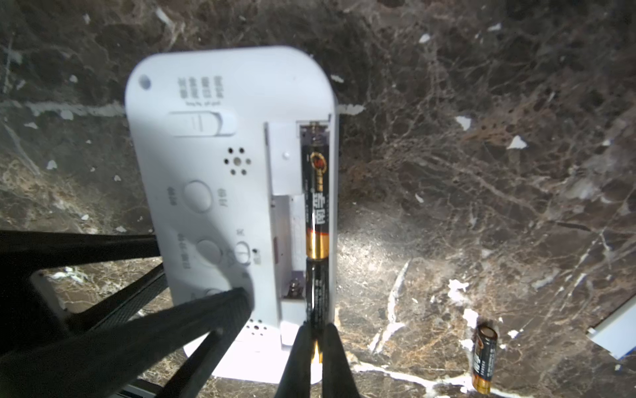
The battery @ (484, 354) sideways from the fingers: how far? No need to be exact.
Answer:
10 centimeters to the right, more or less.
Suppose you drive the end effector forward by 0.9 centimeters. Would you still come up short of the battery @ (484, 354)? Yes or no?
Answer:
yes
